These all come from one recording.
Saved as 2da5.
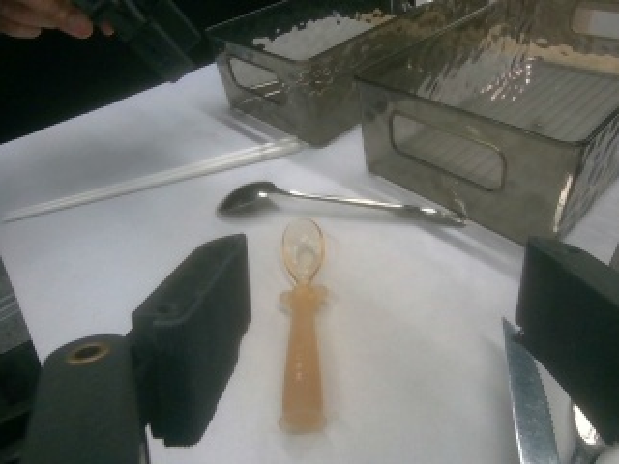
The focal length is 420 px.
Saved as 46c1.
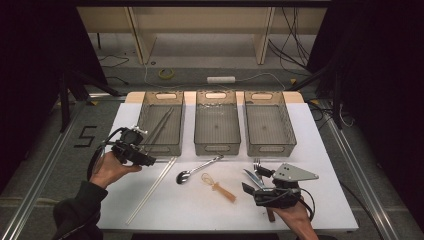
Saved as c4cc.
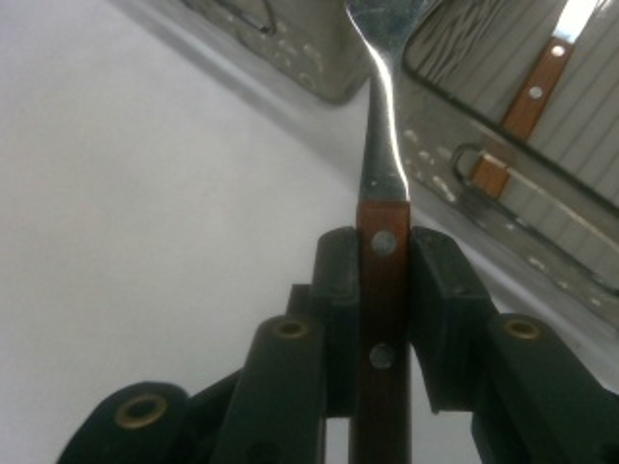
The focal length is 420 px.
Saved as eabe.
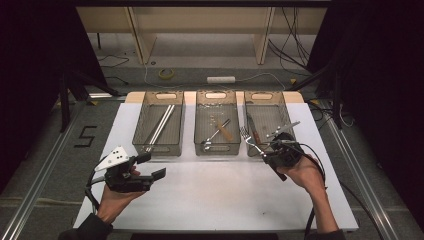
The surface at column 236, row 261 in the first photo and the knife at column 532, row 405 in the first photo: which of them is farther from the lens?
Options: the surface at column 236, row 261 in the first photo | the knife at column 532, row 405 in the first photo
the knife at column 532, row 405 in the first photo
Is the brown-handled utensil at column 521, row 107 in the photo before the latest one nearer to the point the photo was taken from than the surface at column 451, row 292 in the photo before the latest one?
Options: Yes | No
No
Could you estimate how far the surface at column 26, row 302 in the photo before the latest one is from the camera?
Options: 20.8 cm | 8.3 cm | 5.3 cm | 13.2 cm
20.8 cm
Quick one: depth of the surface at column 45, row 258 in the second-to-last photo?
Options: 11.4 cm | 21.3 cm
21.3 cm
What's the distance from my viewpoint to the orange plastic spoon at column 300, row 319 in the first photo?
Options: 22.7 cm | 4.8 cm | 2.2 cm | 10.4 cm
22.7 cm
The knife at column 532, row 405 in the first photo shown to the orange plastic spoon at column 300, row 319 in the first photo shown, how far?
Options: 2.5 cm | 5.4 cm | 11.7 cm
11.7 cm
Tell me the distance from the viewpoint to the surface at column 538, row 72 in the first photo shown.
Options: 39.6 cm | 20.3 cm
39.6 cm
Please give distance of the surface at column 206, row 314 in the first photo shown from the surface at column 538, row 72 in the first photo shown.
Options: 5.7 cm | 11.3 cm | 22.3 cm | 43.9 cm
43.9 cm
